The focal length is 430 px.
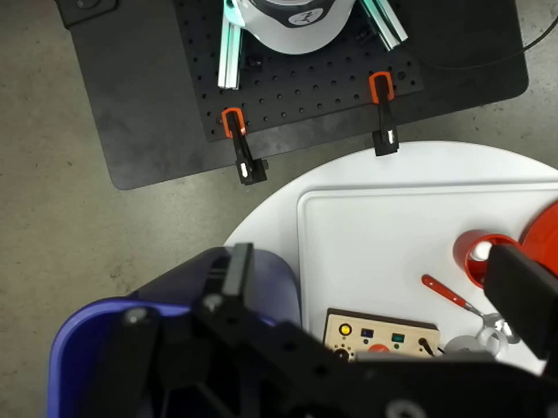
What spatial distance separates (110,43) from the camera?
0.637 m

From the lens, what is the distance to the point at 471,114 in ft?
4.603

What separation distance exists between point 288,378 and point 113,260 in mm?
1848

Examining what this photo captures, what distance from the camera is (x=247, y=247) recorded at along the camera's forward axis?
146 millimetres

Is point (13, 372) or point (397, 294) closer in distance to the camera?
point (397, 294)

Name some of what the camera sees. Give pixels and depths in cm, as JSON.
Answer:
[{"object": "red-handled spoon", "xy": [443, 289], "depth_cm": 75.9}, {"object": "white tray", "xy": [368, 232], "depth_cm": 76.7}]

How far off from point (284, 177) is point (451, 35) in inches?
38.54

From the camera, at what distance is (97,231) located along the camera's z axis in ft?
5.867

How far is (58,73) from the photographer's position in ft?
5.596

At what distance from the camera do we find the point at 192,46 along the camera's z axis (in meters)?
0.616

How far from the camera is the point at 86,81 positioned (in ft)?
2.144

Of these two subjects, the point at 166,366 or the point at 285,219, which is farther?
the point at 285,219

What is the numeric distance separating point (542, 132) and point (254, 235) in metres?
1.119

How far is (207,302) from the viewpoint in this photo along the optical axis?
11.2cm

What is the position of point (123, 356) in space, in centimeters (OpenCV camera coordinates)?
(-3.3, 3.2, 9.2)

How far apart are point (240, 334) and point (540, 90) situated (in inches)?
62.44

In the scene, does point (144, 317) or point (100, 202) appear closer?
point (144, 317)

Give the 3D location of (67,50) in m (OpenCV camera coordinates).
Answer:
(-0.826, -0.618, 1.684)
